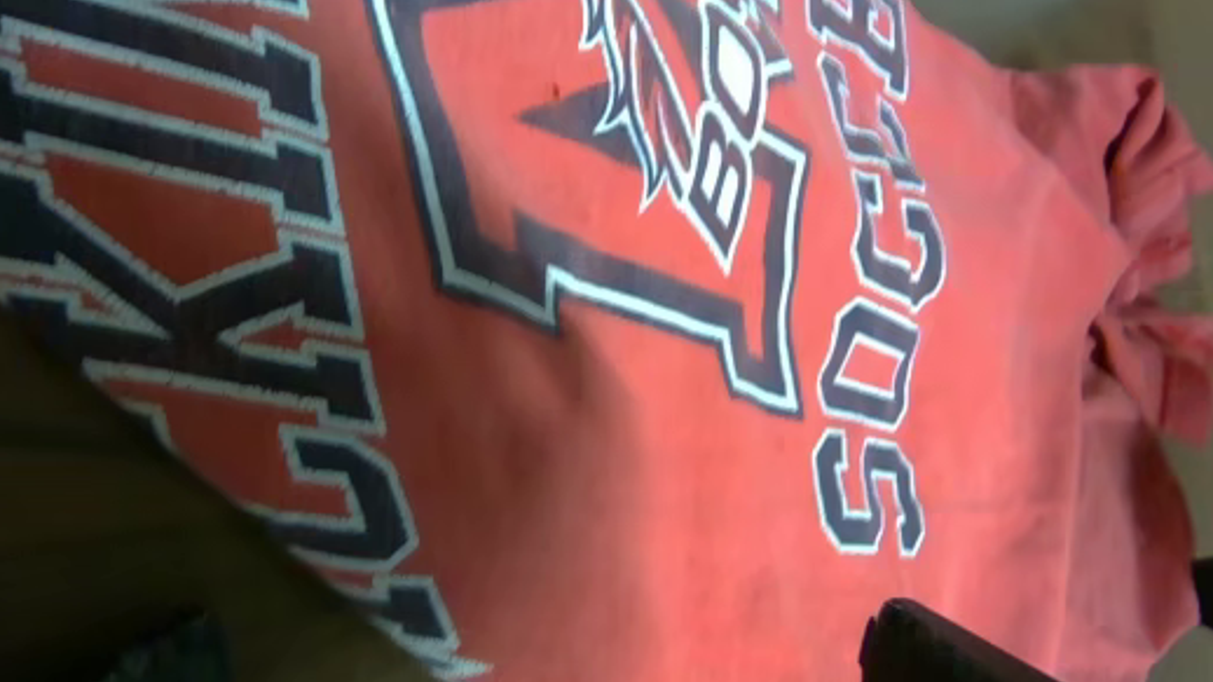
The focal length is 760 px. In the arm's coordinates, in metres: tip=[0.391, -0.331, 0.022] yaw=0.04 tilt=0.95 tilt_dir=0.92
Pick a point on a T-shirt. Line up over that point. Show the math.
T-shirt: at (584, 263)
Where the gripper would land: (429, 626)
Offset right in the image: about 0.027 m
Offset up in the image: about 0.062 m
Image right, in the arm's axes = (cos(yaw), sin(yaw)) = (cos(0.04), sin(0.04)) = (0.999, 0.040)
Image up, in the arm's axes = (-sin(yaw), cos(yaw)) = (-0.040, 0.999)
Move = offset right * image right + offset up * image up = 0.027 * (0.999, 0.040) + 0.062 * (-0.040, 0.999) = (0.024, 0.063) m
Goal = tip + move = (0.391, -0.331) + (0.024, 0.063) = (0.415, -0.268) m
Length of the move = sqrt(0.024^2 + 0.063^2) = 0.067 m
Lined up already (within 0.02 m)? 0.067 >= 0.02, so no
